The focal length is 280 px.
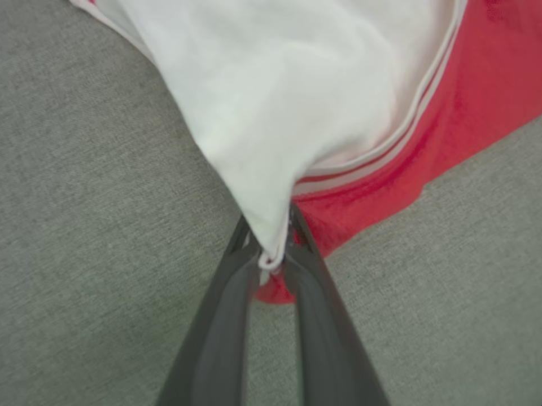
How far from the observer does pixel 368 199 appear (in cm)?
12.0

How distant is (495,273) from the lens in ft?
0.438

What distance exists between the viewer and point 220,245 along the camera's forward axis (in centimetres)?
11.4

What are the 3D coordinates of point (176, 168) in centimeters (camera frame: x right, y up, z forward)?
(-3.9, 1.5, 11.2)

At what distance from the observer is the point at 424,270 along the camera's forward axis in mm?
128

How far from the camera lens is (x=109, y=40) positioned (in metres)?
0.110

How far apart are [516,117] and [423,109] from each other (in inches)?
2.03

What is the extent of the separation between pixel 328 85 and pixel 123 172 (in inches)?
3.62

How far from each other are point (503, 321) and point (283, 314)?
11.2cm

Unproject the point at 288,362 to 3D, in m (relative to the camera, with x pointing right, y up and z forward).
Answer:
(0.008, -0.069, 0.120)

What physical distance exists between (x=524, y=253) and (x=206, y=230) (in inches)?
6.02

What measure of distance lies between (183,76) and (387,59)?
0.277ft

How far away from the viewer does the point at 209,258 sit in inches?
4.48

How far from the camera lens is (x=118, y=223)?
0.109m

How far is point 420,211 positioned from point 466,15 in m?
0.092

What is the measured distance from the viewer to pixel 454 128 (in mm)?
124

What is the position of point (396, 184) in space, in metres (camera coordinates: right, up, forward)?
(0.054, 0.008, 0.120)

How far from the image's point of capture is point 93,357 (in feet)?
0.356
